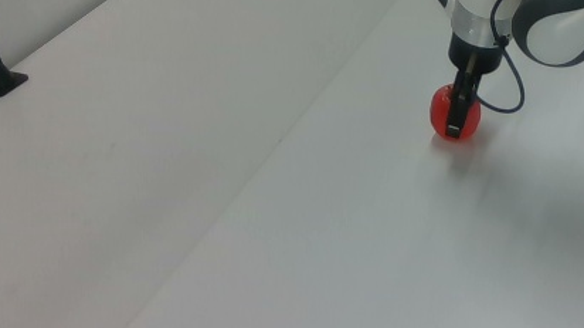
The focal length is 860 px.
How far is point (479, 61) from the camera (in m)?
1.15
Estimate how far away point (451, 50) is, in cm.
116.9
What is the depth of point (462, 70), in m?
1.17
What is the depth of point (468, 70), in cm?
116.5
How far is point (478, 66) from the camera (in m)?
1.16
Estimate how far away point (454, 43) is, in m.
1.16
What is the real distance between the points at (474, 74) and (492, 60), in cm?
3.2
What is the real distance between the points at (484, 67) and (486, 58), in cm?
1.5
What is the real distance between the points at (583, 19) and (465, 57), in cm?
22.3
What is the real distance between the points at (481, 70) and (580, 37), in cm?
21.2
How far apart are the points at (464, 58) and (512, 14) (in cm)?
9.3
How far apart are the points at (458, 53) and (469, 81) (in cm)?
4.6
